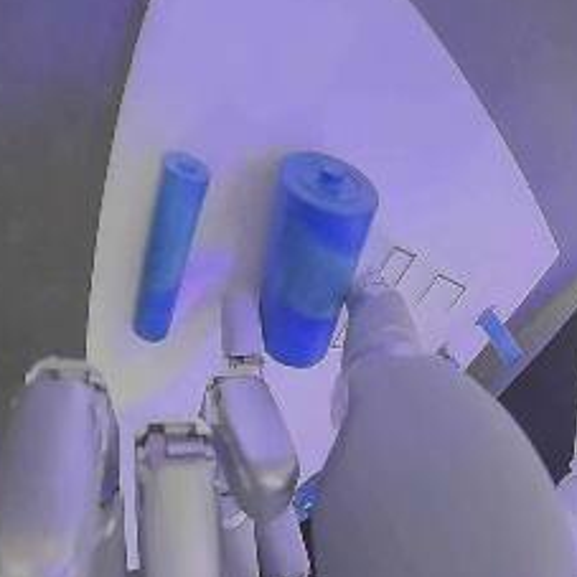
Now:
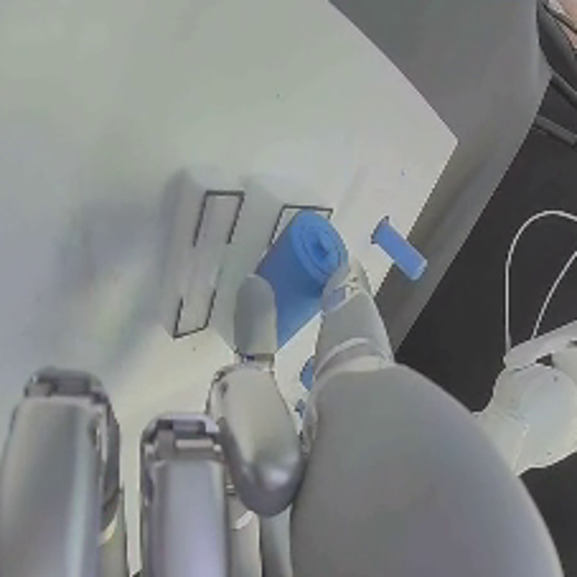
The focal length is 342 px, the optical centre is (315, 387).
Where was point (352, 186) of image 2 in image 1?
[474, 271]
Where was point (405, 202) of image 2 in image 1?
[508, 295]
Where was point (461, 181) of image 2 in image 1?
[554, 289]
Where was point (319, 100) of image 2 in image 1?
[470, 199]
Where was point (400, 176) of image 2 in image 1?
[509, 272]
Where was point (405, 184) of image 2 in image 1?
[511, 280]
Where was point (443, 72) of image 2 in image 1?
[558, 193]
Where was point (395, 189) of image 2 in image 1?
[502, 282]
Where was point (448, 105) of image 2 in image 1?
[557, 221]
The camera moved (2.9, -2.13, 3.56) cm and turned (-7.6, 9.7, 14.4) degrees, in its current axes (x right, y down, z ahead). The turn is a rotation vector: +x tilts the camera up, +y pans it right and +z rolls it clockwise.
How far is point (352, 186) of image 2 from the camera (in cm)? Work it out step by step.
In image 1: (474, 271)
Lens distortion: too large to triangulate
Estimated depth ~ 18.4 cm
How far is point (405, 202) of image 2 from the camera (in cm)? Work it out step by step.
In image 1: (508, 295)
Lens distortion: too large to triangulate
Estimated depth ~ 26.0 cm
